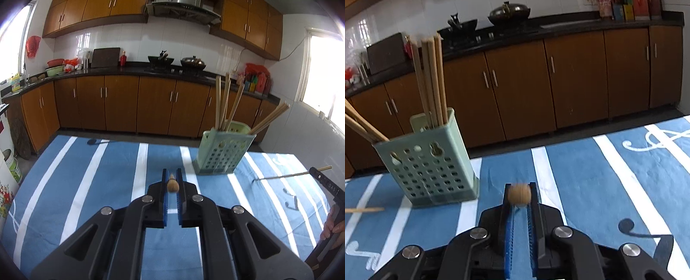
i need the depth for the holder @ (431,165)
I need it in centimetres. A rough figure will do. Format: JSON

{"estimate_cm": 31}

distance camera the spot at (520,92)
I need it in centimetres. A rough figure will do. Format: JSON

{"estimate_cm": 145}

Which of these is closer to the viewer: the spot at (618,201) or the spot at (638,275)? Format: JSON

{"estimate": "spot at (638,275)"}

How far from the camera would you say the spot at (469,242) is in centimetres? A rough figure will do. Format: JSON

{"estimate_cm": 7}

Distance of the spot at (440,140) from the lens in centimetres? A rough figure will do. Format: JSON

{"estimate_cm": 29}

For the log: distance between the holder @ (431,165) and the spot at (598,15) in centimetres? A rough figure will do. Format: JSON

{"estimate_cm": 199}

